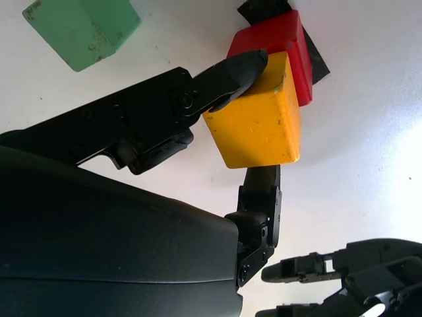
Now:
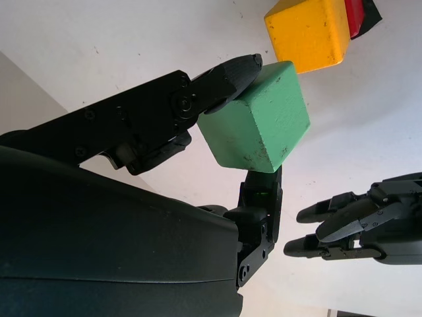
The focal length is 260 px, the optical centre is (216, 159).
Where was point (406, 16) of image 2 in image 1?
[354, 69]
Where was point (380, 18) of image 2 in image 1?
[328, 72]
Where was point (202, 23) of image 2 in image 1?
[118, 68]
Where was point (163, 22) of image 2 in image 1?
[63, 64]
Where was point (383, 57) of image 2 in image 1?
[332, 106]
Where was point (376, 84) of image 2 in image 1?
[325, 130]
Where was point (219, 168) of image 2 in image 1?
hidden
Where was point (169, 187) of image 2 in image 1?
hidden
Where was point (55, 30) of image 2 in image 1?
out of view
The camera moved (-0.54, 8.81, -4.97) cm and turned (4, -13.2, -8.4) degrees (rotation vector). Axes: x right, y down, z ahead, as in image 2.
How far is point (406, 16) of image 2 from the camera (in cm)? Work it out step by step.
In image 1: (354, 69)
Lens distortion: small
With the camera's turn undone = (354, 69) rotated by (-4, 13.2, 8.4) degrees = (452, 104)
Disparity in y = 104 - 16 = 88 px
Pixels from centre = 104 - 159 = -55 px
Depth = (focal length · move down - pixels from centre · move ahead) / disparity = (260 · 8.81 - (-55) · (-4.97)) / 88 = (2290.6 - 273.35) / 88 = 2017.25 / 88 = 22.9 cm
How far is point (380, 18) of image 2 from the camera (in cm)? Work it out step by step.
In image 1: (328, 72)
Lens distortion: small
With the camera's turn undone = (328, 72) rotated by (-4, 13.2, 8.4) degrees = (417, 105)
Disparity in y = 105 - 18 = 87 px
Pixels from centre = 105 - 159 = -54 px
Depth = (focal length · move down - pixels from centre · move ahead) / disparity = (260 · 8.81 - (-54) · (-4.97)) / 87 = (2290.6 - 268.38) / 87 = 2022.22 / 87 = 23.2 cm
